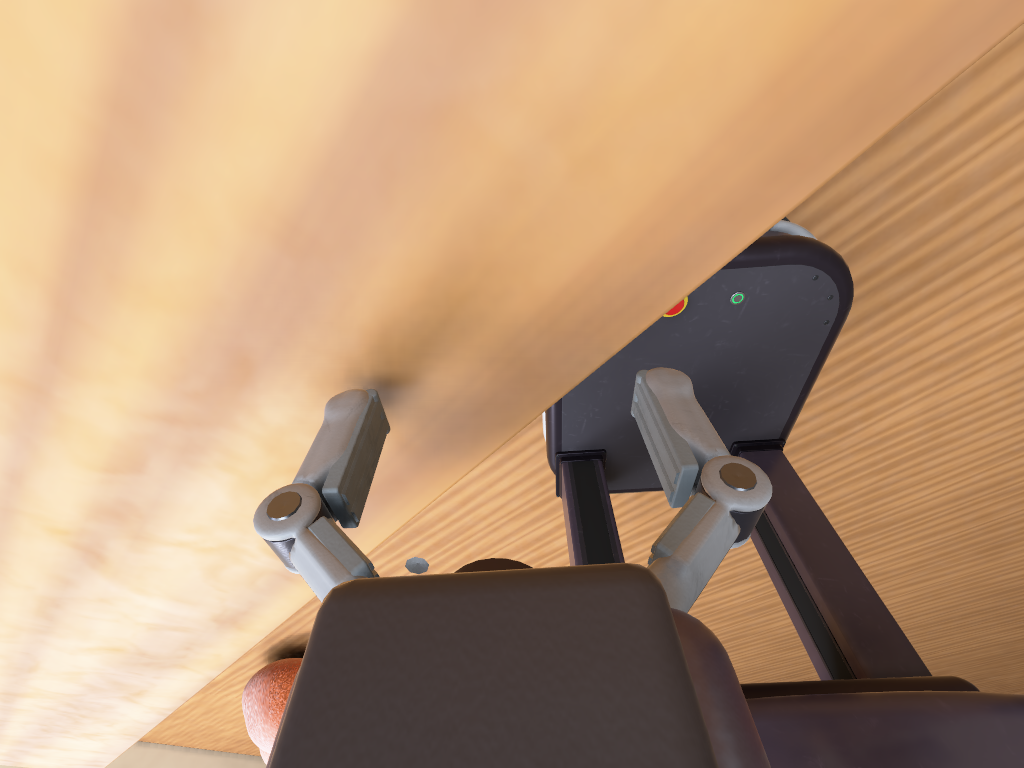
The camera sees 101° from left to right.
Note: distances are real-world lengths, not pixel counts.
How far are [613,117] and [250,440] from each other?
14.0 cm

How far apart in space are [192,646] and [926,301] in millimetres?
1362

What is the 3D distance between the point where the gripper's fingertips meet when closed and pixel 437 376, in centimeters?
2.2

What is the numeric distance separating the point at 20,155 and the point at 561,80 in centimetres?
11.0

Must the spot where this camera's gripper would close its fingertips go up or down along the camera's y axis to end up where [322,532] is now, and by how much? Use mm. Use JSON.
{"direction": "down", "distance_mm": 25}

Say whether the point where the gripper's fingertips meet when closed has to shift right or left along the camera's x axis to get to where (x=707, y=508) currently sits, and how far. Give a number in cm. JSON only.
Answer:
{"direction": "right", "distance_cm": 3.8}

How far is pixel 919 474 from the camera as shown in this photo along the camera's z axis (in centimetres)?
134.3

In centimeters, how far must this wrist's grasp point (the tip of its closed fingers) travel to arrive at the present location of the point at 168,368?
9.7

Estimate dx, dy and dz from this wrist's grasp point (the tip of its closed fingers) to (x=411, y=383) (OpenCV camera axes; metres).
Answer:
(-0.029, -0.004, 0.005)

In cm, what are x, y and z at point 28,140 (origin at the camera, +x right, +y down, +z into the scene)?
(-9.7, -4.9, 8.4)

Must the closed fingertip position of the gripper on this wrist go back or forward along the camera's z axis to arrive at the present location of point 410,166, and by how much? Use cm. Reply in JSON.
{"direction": "back", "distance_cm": 3.2}

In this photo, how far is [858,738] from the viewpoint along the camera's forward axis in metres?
0.289

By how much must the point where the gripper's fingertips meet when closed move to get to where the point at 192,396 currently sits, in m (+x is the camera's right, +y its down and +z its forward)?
(-0.095, 0.000, 0.007)

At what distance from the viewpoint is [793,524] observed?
2.304 feet

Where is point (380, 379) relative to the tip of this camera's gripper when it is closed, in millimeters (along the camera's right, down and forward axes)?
(-38, -5, 4)

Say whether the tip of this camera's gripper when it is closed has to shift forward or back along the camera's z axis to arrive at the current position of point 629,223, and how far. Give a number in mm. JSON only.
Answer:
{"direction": "back", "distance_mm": 24}

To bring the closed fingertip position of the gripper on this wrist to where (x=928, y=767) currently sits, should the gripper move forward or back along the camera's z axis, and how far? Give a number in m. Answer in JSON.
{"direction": "forward", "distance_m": 0.156}

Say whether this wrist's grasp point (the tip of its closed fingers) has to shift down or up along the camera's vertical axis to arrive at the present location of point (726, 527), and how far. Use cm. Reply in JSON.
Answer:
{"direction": "down", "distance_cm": 2.3}

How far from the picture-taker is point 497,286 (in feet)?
0.348

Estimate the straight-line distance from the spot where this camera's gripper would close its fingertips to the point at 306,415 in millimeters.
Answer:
65
